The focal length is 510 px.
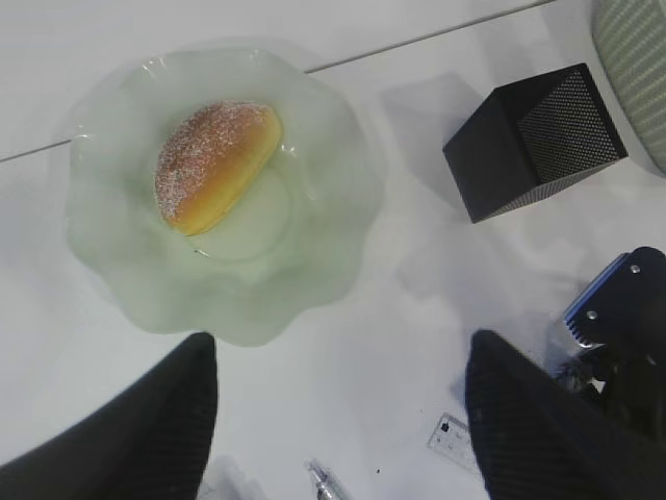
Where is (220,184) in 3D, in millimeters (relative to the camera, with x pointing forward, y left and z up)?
(360, 80, 33)

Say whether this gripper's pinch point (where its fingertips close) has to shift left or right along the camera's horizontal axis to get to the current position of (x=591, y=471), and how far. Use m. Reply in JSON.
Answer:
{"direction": "right", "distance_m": 0.031}

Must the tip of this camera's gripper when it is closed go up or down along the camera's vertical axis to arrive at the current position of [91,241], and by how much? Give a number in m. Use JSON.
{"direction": "up", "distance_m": 0.026}

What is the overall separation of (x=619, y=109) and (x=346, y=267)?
0.307m

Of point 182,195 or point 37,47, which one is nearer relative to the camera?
point 182,195

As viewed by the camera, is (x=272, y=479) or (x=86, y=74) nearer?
(x=272, y=479)

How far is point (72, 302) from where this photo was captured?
0.385 meters

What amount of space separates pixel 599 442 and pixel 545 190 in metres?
0.328

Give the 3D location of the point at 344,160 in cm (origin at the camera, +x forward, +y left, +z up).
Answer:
(38.9, -0.9, 5.4)

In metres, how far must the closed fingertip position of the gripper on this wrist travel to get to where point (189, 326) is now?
0.240

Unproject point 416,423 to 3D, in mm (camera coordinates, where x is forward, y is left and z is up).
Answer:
(396, -64, -147)

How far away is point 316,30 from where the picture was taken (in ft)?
1.494

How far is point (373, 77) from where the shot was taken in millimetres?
453

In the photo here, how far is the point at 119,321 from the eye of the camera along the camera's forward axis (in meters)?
0.386

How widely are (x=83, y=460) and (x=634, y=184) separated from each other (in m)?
0.500

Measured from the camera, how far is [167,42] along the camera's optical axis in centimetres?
43.6

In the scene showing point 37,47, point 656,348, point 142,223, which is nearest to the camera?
point 656,348

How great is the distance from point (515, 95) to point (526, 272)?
0.508 feet

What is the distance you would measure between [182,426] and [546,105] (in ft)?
1.264

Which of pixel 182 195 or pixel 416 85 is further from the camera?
pixel 416 85

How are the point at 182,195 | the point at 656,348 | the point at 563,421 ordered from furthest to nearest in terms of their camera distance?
1. the point at 182,195
2. the point at 656,348
3. the point at 563,421

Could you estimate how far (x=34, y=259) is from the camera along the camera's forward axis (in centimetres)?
38.8

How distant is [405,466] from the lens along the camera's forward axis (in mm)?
388

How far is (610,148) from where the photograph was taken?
347mm

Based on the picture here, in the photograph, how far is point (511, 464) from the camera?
0.095 meters

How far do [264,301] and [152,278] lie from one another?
0.081m

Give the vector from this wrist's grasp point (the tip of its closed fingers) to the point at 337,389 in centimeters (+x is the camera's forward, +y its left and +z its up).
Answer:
(27.4, -0.1, -8.8)
